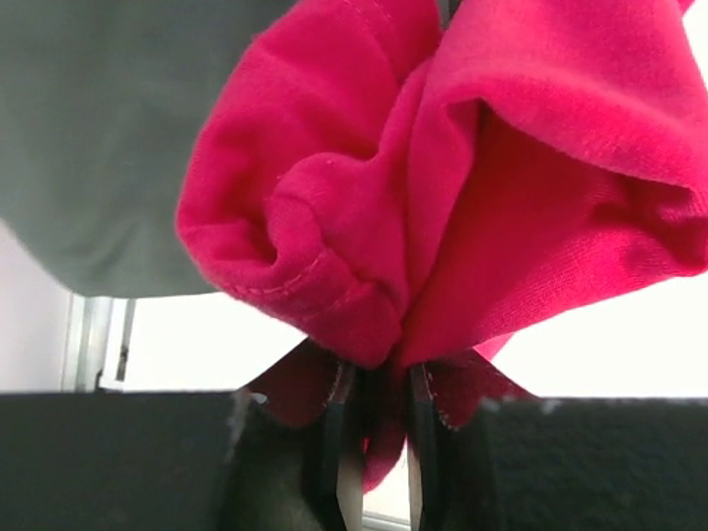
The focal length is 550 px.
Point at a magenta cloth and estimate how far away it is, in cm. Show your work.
Pixel: (413, 188)
Edges: (179, 217), (699, 72)
Size in the image = sqrt((699 - 179)^2 + (217 - 72)^2) = 540 px
Physical size: about 9.9 cm
Distance from the camera = focal length * physical size / size in the image = 550 * 9.9 / 540 = 10.1 cm
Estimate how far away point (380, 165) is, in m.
0.101
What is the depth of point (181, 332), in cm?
38.7
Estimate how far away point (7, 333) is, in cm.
32.4
